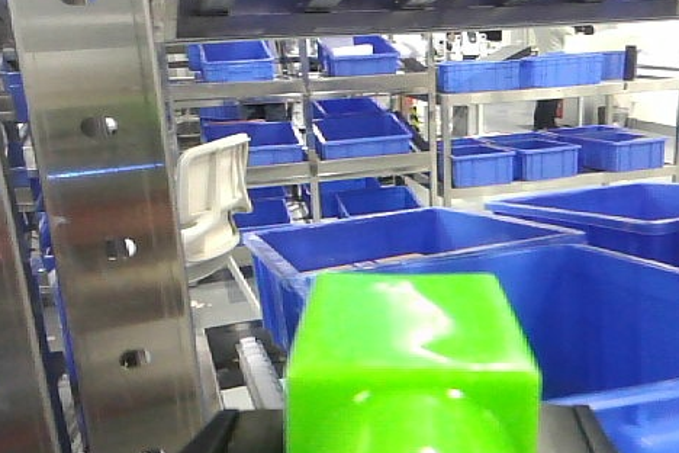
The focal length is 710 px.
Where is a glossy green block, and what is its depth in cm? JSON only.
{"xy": [412, 442], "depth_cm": 7.9}
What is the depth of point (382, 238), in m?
1.22
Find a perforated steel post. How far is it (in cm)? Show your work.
Pixel: (106, 211)
Edges: (49, 223), (173, 203)
Apparent span = √((173 − 49)² + (223 − 203)²) = 126 px
Real span ≈ 5.1 cm
Depth = focal length × real span / apparent span = 710 × 5.1 / 126 = 28.7 cm
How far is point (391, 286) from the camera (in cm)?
10.8
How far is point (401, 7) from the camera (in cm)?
98.9
